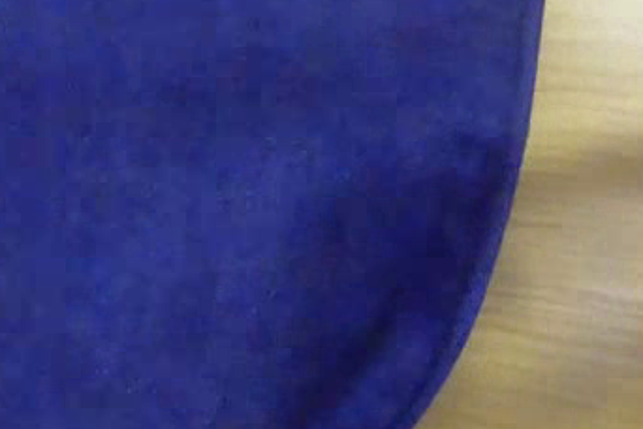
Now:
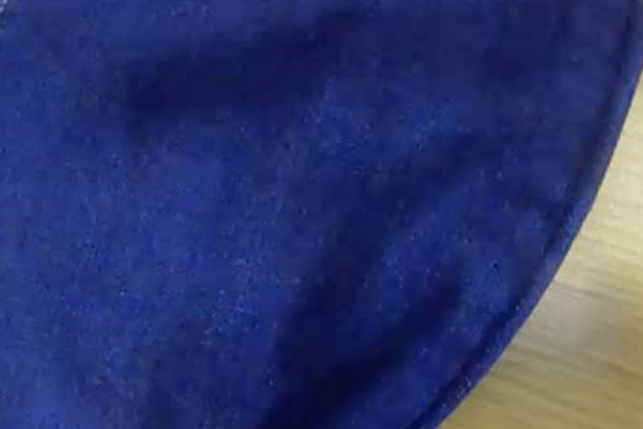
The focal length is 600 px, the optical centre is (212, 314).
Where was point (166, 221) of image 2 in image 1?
[116, 210]
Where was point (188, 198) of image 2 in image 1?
[132, 186]
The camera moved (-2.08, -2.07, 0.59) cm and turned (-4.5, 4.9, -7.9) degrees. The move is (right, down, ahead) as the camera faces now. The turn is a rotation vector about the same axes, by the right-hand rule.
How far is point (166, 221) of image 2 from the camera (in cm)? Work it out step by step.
Match in image 1: (116, 210)
Lens distortion: too large to triangulate
Depth ≈ 13.8 cm
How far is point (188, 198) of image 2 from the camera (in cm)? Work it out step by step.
Match in image 1: (132, 186)
Lens distortion: too large to triangulate
Depth ≈ 13.5 cm
